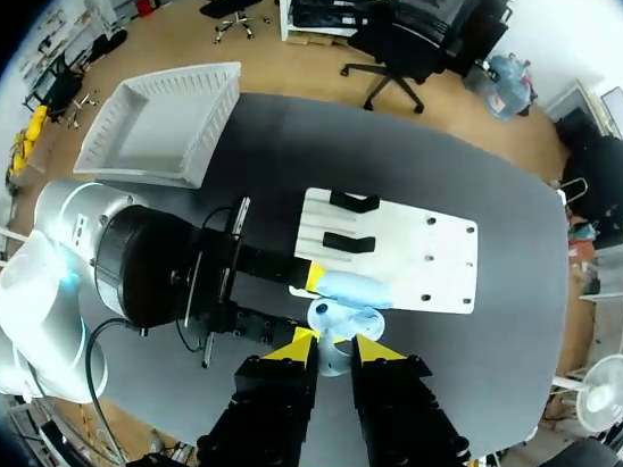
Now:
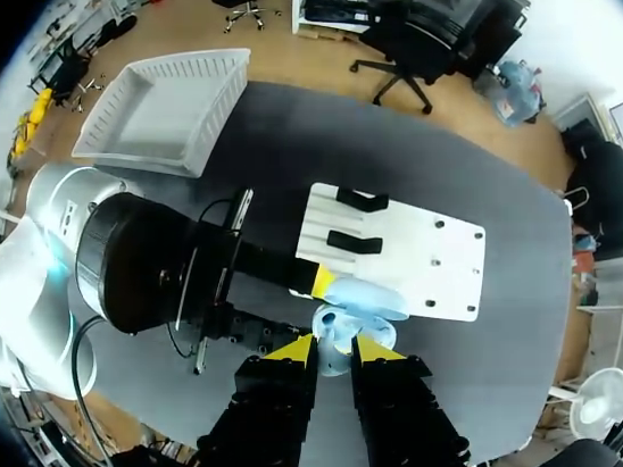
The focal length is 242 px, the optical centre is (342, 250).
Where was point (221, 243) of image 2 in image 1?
[222, 247]
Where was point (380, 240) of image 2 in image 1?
[373, 239]
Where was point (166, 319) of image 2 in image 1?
[176, 317]
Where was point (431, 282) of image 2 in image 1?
[425, 277]
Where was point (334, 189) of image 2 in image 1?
[327, 193]
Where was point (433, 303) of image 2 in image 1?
[429, 298]
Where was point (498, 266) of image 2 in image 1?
[492, 258]
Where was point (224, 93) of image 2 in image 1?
[218, 106]
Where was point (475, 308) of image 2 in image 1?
[471, 301]
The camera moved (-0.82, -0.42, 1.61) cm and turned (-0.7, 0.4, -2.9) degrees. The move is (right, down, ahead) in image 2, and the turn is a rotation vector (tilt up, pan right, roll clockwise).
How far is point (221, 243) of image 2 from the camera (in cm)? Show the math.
Same point in image 1: (222, 247)
Lens distortion: too large to triangulate
Estimated depth ≈ 13.6 cm
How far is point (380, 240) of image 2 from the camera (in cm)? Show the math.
Same point in image 1: (373, 239)
Lens distortion: small
Corrected for the turn = (373, 239) rotated by (0.7, -0.4, 2.9) degrees = (372, 238)
Disparity in x = 372 − 380 = -8 px, too small to triangulate
Estimated depth ≈ 29.5 cm
